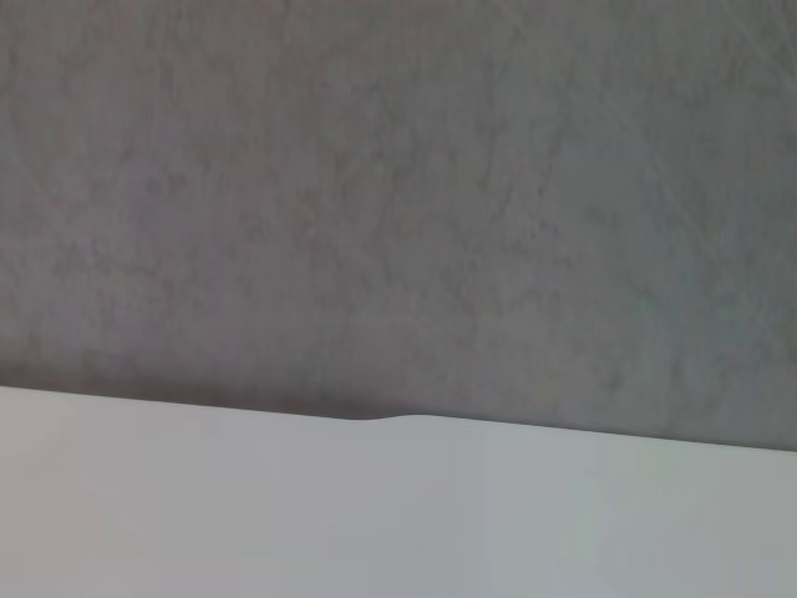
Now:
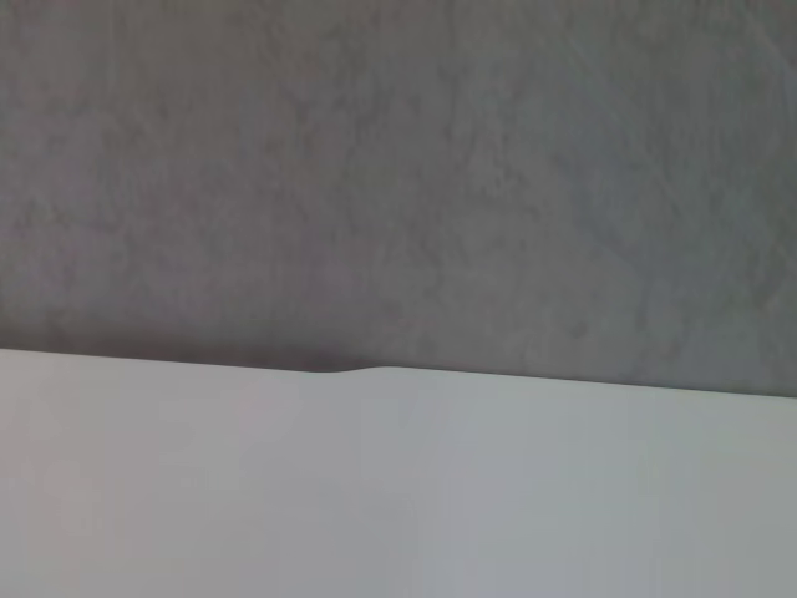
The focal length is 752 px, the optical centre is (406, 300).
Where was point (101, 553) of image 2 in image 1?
out of view
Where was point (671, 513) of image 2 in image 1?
[712, 579]
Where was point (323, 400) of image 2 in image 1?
[355, 450]
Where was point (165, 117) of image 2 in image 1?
[205, 166]
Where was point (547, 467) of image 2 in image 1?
[583, 527]
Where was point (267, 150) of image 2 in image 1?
[304, 199]
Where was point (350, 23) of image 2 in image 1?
[389, 78]
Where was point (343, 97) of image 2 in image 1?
[380, 150]
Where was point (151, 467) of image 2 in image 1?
[187, 519]
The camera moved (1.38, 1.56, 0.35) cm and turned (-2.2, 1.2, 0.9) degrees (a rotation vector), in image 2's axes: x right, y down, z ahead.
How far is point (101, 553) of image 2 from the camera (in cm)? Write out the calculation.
Match in image 1: out of view, so can't triangulate
Estimated depth ≈ 36.8 cm
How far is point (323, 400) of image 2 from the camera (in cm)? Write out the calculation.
Match in image 1: (355, 450)
Lens distortion: small
With the camera's turn undone = (355, 450) rotated by (2.2, -1.2, -0.9) degrees = (342, 421)
Parallax in y = 421 − 400 = 21 px
Pixels from centre = 421 − 300 = 121 px
Depth = (focal length × move down − pixels from centre × move ahead) ÷ parallax = (752 × 1.56 − 121 × 0.35) ÷ 21 = (1173.12 − 42.35) ÷ 21 = 1130.77 ÷ 21 = 53.8 cm
